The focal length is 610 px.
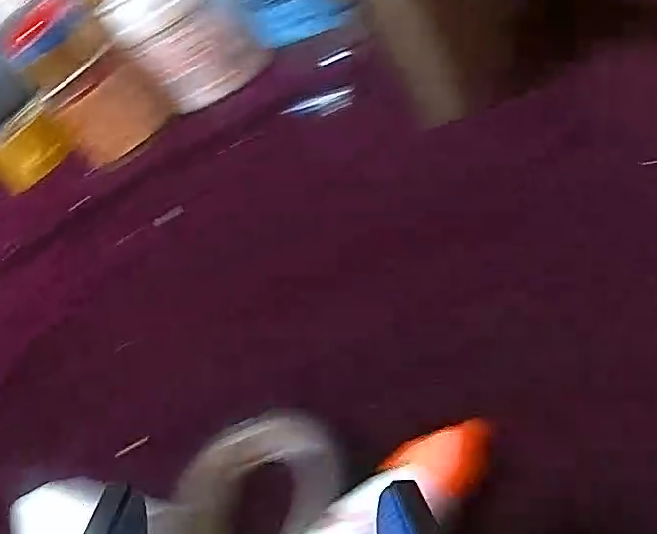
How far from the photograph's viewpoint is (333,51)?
38.5 centimetres

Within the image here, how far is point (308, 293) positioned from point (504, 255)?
0.274 ft

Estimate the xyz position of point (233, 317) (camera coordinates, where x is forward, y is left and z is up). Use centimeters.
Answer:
(26.9, 4.2, -2.2)

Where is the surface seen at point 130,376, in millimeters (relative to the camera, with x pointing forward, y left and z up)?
(276, 94, -51)

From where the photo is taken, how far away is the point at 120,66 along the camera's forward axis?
0.409 metres

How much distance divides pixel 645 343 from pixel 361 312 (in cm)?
10.7

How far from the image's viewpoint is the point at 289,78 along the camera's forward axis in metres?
0.399

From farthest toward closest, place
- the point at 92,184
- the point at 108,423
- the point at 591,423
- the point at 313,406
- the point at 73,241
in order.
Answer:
1. the point at 92,184
2. the point at 73,241
3. the point at 108,423
4. the point at 313,406
5. the point at 591,423

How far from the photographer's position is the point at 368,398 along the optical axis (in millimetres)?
206

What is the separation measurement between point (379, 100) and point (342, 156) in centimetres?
4.5

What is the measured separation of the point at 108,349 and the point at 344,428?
0.153 meters

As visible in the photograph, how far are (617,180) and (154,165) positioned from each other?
30.7cm

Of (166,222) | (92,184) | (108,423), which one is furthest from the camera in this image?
(92,184)

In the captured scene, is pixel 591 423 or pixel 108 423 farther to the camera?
pixel 108 423

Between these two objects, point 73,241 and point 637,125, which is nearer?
point 637,125

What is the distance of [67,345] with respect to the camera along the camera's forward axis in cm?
32.1

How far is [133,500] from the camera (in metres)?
0.104

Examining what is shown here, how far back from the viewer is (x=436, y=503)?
6.06 inches

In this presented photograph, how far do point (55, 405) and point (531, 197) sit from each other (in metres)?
0.251

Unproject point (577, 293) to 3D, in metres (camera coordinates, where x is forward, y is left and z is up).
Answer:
(0.195, -0.084, -0.007)

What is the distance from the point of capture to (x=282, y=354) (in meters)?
0.240

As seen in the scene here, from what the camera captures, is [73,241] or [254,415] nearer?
[254,415]

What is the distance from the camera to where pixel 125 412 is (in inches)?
10.25
